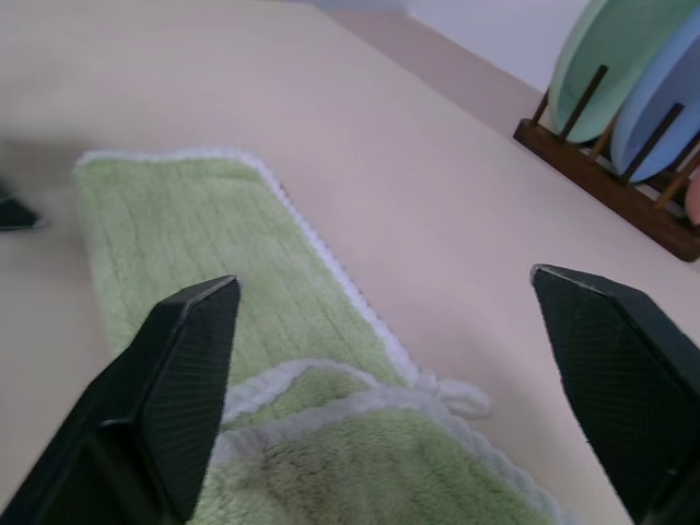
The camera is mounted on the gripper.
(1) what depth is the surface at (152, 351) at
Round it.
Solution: Somewhere near 6 cm.
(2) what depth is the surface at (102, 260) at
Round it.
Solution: Somewhere near 21 cm.
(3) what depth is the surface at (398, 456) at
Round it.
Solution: Somewhere near 16 cm.
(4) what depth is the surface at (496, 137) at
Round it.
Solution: Somewhere near 45 cm.
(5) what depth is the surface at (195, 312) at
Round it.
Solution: Somewhere near 8 cm.
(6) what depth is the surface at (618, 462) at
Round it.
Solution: Somewhere near 7 cm.
